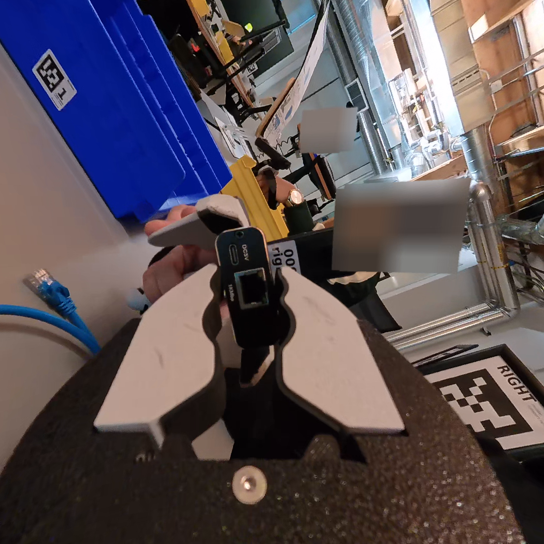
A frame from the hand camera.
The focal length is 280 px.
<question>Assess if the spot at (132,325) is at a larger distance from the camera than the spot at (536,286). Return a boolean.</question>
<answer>False</answer>
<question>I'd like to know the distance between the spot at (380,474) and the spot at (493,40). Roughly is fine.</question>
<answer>~468 centimeters.</answer>
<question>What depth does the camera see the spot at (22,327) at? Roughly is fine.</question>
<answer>~17 centimeters.</answer>
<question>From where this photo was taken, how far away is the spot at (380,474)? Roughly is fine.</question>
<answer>~5 centimeters.</answer>
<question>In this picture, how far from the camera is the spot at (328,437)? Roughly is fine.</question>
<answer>~6 centimeters.</answer>
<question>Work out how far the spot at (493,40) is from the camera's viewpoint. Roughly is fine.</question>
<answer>~336 centimeters.</answer>
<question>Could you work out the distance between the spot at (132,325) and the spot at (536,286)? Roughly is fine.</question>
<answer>~477 centimeters.</answer>
